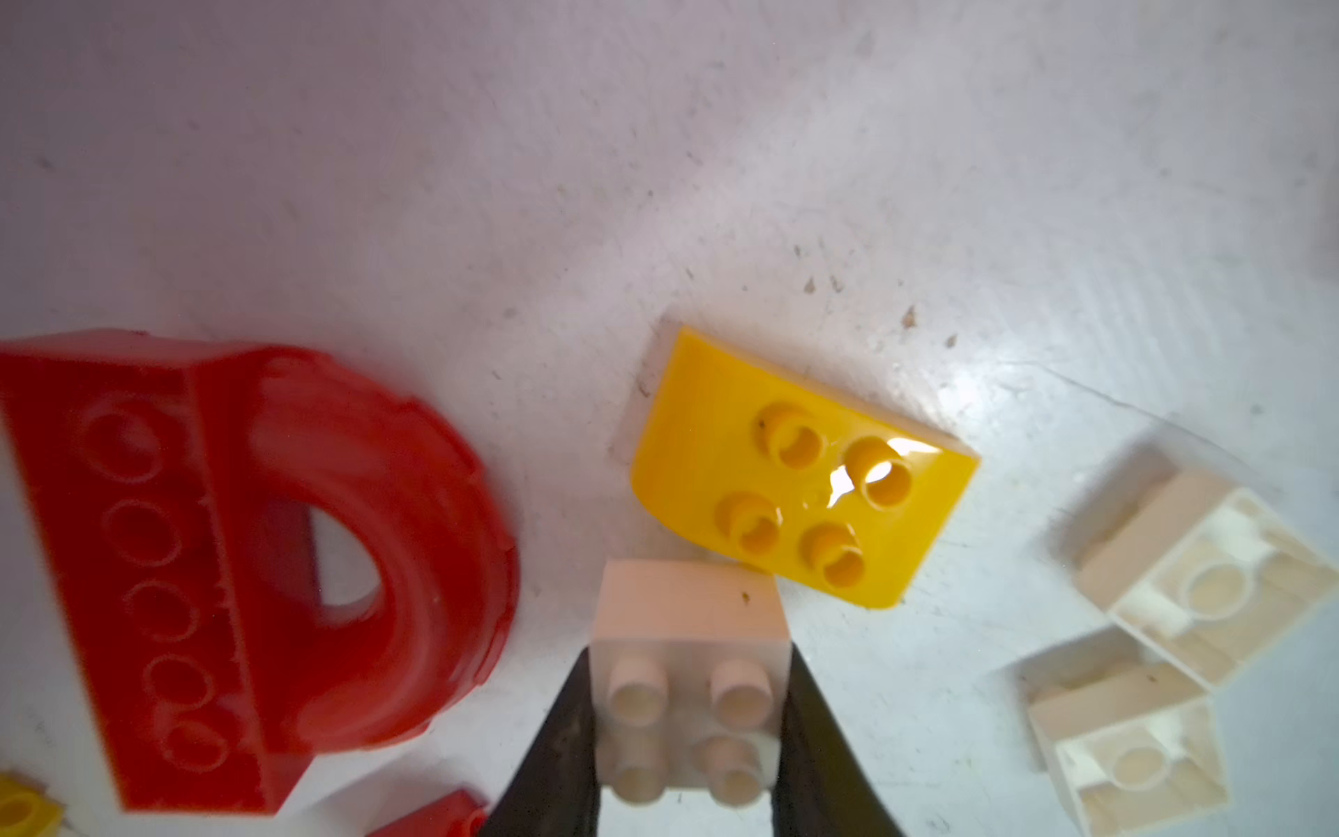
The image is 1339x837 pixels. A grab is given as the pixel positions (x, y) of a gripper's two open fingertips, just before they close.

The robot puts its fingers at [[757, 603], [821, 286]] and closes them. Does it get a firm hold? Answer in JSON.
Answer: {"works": true}

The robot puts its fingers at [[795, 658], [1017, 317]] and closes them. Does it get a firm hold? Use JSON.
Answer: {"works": true}

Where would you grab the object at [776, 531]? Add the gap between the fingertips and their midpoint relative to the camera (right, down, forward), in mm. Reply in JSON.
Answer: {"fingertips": [[731, 578], [848, 318]], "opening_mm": 55, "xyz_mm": [22, 9, 93]}

